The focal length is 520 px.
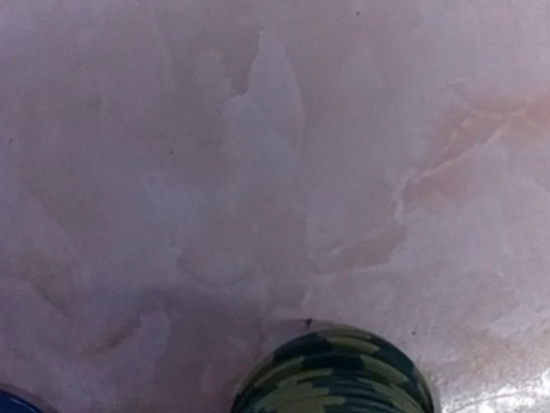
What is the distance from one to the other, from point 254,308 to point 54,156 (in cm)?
5.2

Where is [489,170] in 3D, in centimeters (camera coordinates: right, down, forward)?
(4.4, -0.7, 9.9)

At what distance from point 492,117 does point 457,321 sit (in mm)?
43

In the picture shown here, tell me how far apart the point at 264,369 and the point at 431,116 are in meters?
0.060

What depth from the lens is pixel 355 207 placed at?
0.100 meters

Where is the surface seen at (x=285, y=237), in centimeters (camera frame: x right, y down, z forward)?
(0.2, 0.6, 10.0)

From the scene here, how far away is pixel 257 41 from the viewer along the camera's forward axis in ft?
0.330

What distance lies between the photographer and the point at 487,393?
0.324 feet

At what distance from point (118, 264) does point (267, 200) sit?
0.033 m

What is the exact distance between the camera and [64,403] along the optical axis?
10.1 centimetres

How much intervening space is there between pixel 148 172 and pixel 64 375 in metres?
0.047

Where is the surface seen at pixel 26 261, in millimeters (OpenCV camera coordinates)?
(-53, 12, 101)

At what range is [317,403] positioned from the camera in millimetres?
72

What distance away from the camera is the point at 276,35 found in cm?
10.1

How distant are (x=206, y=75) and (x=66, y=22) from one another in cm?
3.5

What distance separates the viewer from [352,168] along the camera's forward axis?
10.0 cm

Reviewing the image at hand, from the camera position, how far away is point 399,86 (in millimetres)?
100

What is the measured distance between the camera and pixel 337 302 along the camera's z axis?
0.100 m
